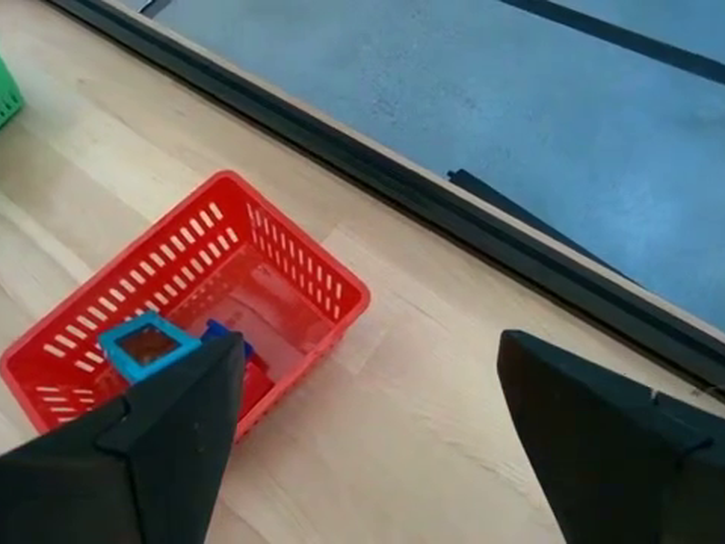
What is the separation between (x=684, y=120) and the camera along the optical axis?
4.433 feet

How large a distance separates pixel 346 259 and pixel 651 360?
17.6 cm

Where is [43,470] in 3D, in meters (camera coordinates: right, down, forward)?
(-0.029, 0.018, 0.042)

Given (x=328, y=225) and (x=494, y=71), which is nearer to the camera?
(x=328, y=225)

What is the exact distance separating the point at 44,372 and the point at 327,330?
15.0cm

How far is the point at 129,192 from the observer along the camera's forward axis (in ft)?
1.08

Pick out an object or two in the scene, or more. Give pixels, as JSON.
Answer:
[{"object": "red basket", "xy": [197, 327]}]

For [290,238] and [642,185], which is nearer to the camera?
[290,238]

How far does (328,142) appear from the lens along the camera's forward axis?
12.69 inches

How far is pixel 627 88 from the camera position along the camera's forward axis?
1401 mm

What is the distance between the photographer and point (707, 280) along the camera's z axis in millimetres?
1169

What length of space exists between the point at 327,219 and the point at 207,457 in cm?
24.1

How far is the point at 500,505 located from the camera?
0.807 feet

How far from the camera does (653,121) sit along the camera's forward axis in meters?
1.35

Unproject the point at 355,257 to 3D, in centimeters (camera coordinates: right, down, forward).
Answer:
(-0.5, -0.9, 30.3)

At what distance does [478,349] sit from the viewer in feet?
0.91

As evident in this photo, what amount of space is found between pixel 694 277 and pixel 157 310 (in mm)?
1257

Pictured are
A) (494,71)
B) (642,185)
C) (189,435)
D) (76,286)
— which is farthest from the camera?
(494,71)
